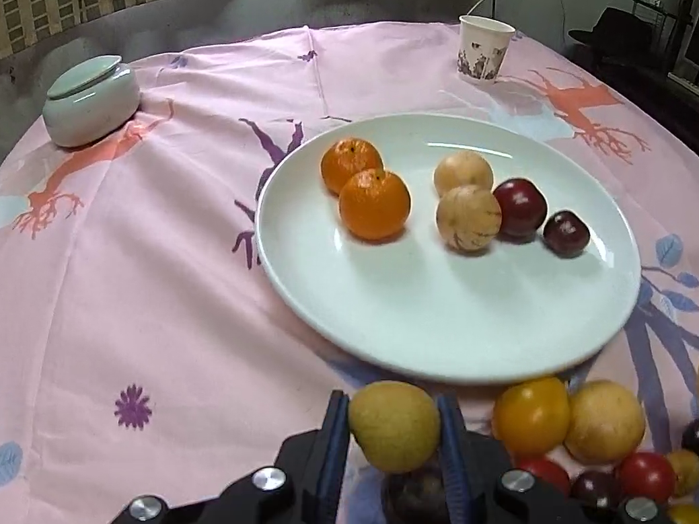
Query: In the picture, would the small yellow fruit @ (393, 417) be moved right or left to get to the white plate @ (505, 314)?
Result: right
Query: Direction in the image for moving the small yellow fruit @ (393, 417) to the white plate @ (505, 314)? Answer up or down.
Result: up
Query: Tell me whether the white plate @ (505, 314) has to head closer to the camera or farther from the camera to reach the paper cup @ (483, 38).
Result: farther
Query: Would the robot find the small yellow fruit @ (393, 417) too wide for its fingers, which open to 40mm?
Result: no
